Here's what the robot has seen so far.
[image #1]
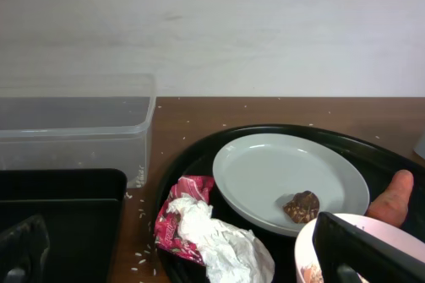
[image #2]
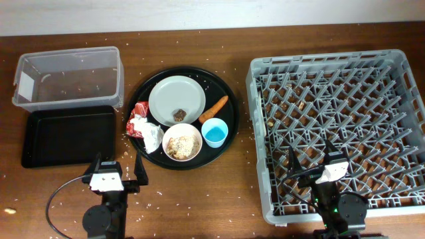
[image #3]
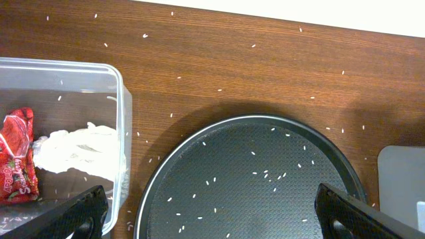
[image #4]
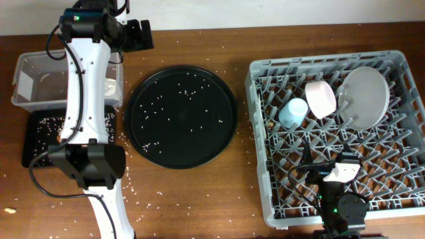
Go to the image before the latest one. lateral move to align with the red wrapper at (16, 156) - Left: 0.272 metres.
